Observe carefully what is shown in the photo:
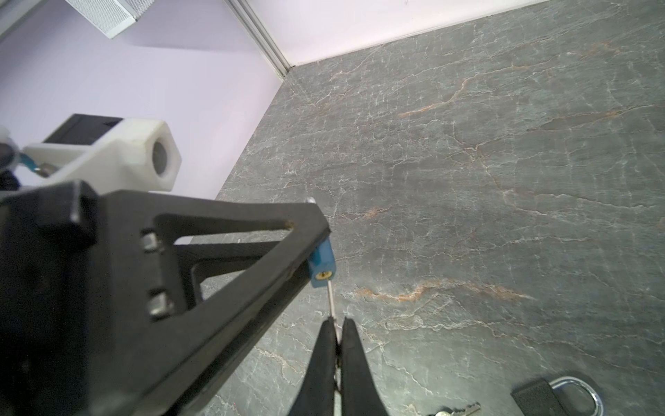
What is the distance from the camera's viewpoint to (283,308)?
10.6 centimetres

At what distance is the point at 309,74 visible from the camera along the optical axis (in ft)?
1.995

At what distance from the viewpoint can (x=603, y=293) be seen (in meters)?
0.189

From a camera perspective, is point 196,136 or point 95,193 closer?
point 95,193

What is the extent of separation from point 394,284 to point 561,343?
14.3 centimetres

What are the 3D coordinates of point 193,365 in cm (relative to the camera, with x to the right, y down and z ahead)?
(-4.0, 4.3, 6.5)

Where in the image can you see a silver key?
(331,299)

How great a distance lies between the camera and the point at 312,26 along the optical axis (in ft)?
1.898

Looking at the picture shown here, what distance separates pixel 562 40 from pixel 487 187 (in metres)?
0.222

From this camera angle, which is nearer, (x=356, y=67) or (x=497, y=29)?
(x=497, y=29)

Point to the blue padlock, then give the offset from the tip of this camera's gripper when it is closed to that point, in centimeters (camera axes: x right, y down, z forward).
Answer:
[321,261], offset (-0.5, -2.6, 0.6)

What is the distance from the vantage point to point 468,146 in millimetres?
302

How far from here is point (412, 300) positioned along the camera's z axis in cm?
25.5

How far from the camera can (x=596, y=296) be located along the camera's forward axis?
0.190 metres

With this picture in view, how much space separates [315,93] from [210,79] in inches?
10.47

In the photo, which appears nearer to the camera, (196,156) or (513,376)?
(513,376)

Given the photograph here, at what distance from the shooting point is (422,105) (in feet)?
1.219

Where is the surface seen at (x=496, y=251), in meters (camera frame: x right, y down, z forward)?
(0.163, 0.049, 0.237)

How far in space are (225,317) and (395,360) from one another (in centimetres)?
22.6
